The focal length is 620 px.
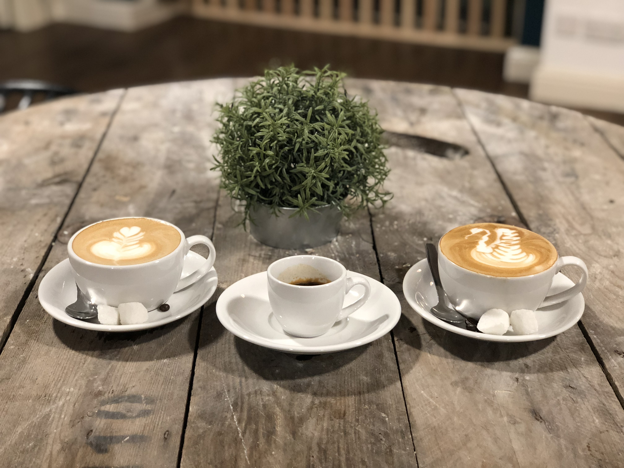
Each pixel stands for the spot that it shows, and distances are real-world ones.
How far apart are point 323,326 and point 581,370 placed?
30 centimetres

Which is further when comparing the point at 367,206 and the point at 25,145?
the point at 25,145

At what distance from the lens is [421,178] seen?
1.21 meters

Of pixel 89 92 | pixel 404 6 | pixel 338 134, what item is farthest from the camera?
pixel 404 6

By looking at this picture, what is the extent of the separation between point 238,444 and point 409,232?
1.69ft

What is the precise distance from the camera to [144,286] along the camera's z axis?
2.39 feet

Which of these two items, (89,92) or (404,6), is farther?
(404,6)

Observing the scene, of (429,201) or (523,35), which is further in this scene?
(523,35)

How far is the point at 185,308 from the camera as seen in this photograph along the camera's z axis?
77 centimetres

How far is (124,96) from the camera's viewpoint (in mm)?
1593

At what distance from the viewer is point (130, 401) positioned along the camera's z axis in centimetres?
65

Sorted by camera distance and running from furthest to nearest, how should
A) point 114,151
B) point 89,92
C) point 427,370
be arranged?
point 89,92
point 114,151
point 427,370

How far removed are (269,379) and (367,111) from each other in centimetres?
44

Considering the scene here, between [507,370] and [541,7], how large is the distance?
3.36 metres

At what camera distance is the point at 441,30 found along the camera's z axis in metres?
4.65

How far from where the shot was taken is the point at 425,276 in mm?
832

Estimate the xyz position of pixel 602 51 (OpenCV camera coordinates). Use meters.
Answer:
(1.49, -0.94, 3.19)

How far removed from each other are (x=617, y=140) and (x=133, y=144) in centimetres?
105

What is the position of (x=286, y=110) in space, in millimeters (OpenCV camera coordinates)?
(-36, -173, 868)

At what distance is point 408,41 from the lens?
15.2 ft

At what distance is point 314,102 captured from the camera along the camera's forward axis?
35.6 inches

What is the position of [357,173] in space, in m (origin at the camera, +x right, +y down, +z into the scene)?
(0.07, -0.09, 0.92)

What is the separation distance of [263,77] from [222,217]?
0.25 metres
